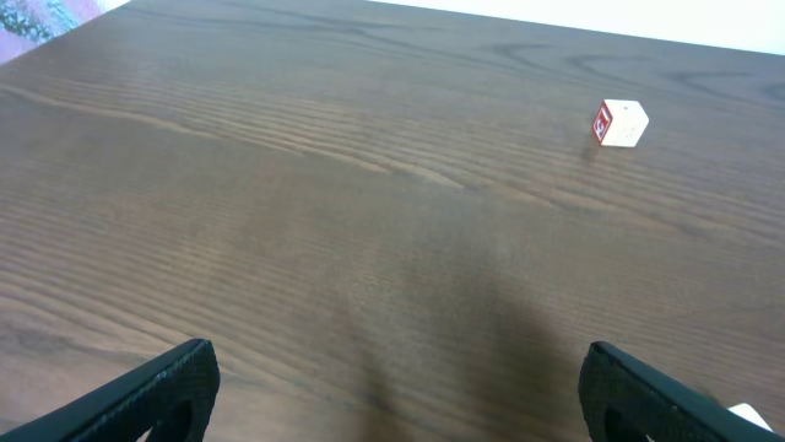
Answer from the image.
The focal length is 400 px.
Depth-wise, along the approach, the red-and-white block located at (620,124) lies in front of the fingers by 26.9 cm.
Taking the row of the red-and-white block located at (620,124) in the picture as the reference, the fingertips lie below it.
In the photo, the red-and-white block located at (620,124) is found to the right of the gripper.
